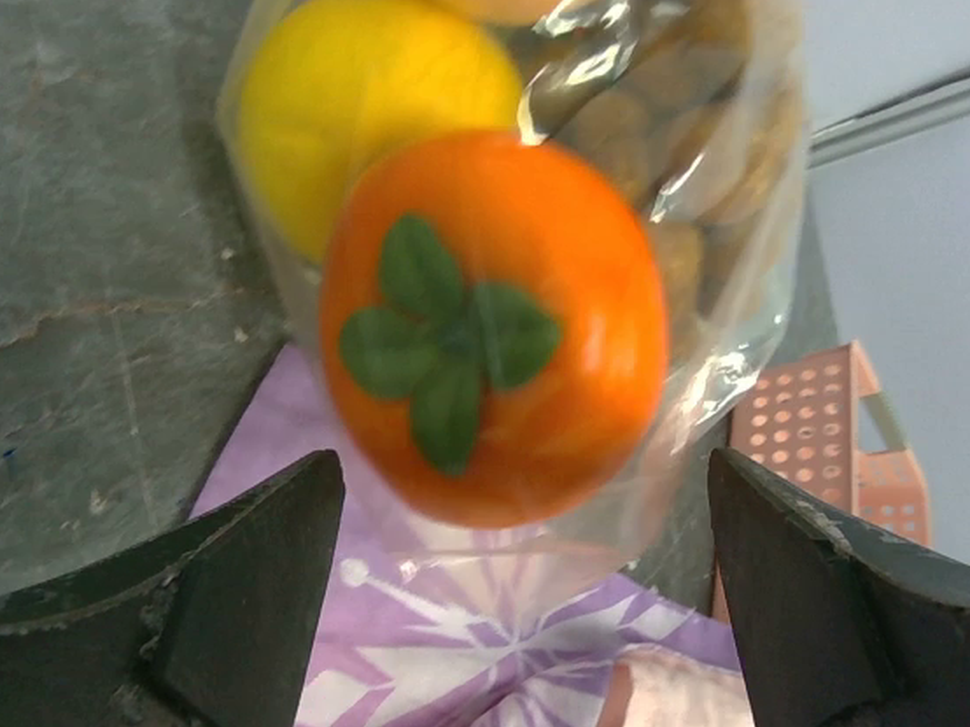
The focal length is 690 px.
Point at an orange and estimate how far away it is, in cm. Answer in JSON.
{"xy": [531, 381], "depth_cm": 12.1}
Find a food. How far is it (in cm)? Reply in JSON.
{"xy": [372, 70], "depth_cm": 15.0}
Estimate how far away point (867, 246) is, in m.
0.770
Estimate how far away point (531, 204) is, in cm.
12.4
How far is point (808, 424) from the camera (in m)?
0.421
